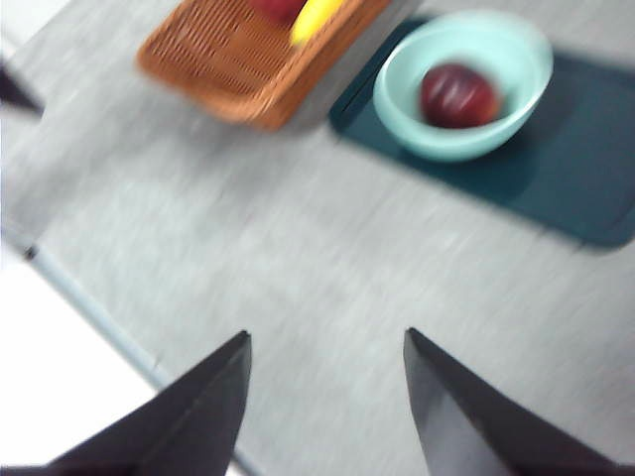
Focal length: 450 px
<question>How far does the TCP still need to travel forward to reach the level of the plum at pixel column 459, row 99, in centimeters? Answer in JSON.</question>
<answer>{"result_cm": 23.4}</answer>
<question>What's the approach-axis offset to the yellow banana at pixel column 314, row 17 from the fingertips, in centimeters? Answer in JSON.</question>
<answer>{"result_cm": 36.4}</answer>
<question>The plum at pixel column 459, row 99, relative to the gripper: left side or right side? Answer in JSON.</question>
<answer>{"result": "right"}</answer>
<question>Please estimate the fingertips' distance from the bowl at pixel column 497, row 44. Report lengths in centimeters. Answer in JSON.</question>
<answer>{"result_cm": 31.8}</answer>
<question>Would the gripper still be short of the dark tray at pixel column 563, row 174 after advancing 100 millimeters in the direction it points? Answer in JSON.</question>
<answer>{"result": true}</answer>
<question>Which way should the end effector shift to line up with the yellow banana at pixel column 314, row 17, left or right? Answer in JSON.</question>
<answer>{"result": "left"}</answer>
